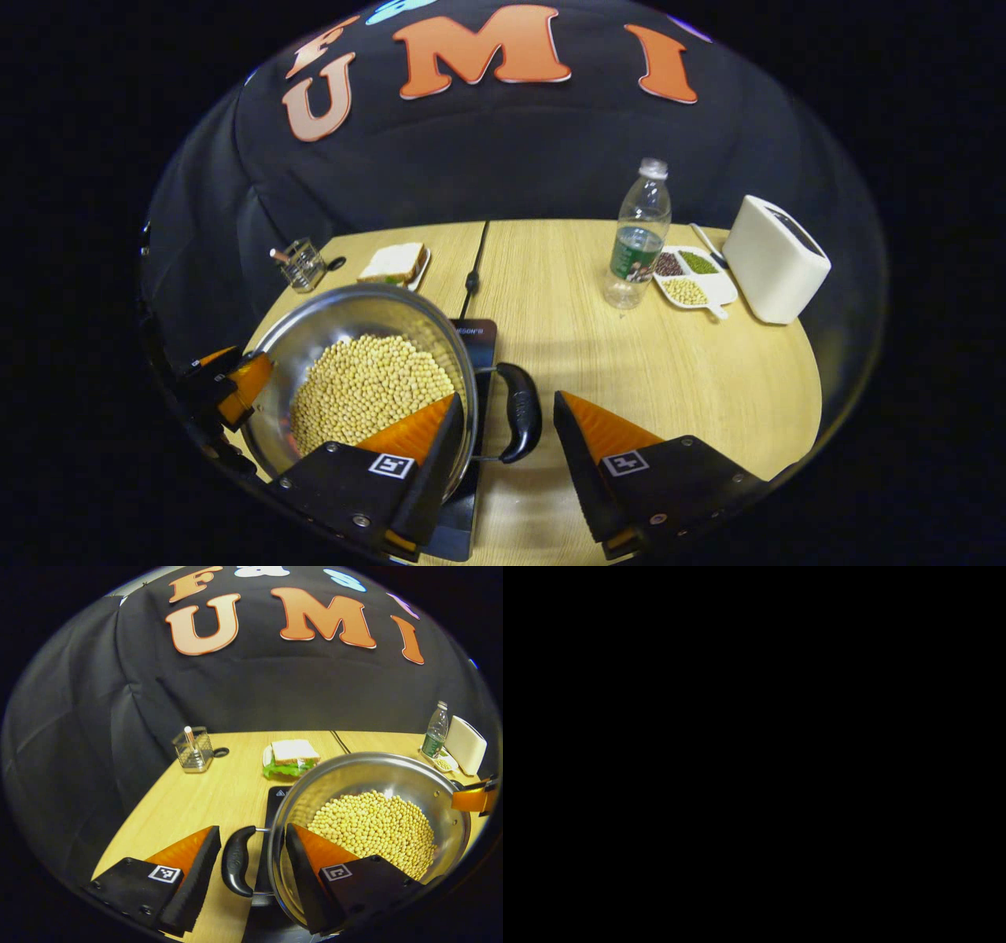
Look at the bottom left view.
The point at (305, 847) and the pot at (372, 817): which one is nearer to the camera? the point at (305, 847)
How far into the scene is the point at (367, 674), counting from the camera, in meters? 0.40 m
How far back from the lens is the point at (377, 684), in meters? 0.41 m
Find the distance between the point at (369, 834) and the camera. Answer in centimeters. 14 cm
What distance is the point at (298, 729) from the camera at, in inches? 23 in
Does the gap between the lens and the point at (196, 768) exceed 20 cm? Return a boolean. true
